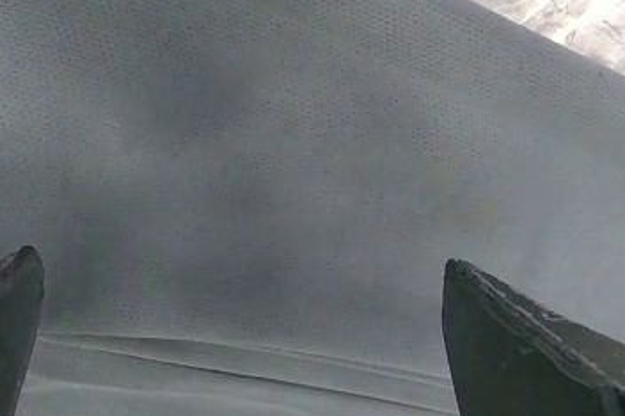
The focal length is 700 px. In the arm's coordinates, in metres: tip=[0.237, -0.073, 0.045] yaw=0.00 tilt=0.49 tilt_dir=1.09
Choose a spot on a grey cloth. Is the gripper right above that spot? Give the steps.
Grey cloth: at (244, 130)
Where the gripper would land: (212, 197)
Error right in the picture ≈ 0.008 m
Error up in the picture ≈ 0.018 m
Picture right, in the arm's axes = (cos(yaw), sin(yaw)) = (cos(0.00), sin(0.00)) = (1.000, 0.000)
Picture up, in the arm's axes = (-sin(yaw), cos(yaw)) = (0.000, 1.000)
Move = error right · picture right + error up · picture up = 0.008 · (1.000, 0.000) + 0.018 · (0.000, 1.000) = (0.008, 0.018) m
Target = tip + move = (0.237, -0.073) + (0.008, 0.018) = (0.245, -0.055) m
Distance to move = √(0.008² + 0.018²) = 0.01970 m
Lined up (within 0.02 m)? 0.01970 < 0.02, so yes
